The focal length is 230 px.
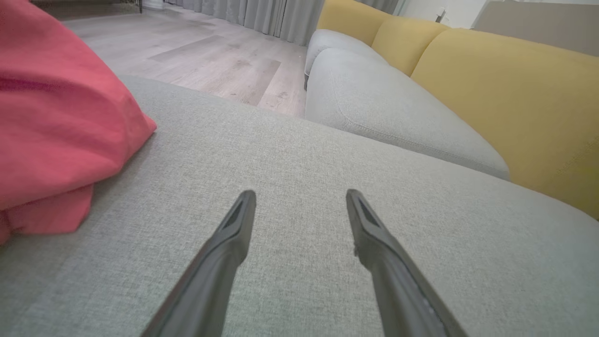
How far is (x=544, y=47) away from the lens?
71.9cm

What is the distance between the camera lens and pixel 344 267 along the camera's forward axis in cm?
17.0

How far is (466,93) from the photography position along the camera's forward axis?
93.4 centimetres

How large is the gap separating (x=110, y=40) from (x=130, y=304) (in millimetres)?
1942

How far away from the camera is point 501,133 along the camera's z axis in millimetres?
732

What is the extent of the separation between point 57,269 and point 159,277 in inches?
2.18

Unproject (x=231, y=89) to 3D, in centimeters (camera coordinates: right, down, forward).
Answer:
(-39.7, -52.5, 132.7)

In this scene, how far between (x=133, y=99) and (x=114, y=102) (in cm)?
2.6

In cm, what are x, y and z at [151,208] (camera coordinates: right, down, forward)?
(-10.8, 2.1, 16.5)

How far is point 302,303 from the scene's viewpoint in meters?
0.145

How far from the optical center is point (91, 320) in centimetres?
11.0

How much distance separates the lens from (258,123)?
1.021 feet

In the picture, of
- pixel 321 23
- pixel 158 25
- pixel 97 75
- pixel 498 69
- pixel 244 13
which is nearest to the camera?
pixel 97 75

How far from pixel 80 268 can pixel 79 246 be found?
0.050 feet

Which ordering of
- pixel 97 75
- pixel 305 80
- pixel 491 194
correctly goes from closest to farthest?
pixel 97 75 → pixel 491 194 → pixel 305 80

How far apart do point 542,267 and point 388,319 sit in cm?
29.3

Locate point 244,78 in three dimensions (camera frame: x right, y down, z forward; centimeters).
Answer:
(-36.8, -67.6, 152.4)

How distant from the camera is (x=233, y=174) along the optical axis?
0.214 metres

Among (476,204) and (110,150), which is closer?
(110,150)

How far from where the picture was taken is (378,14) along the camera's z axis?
2228mm

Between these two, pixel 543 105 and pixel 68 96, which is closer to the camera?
pixel 68 96

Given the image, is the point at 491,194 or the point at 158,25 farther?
the point at 158,25

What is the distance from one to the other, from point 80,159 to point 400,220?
10.20 inches
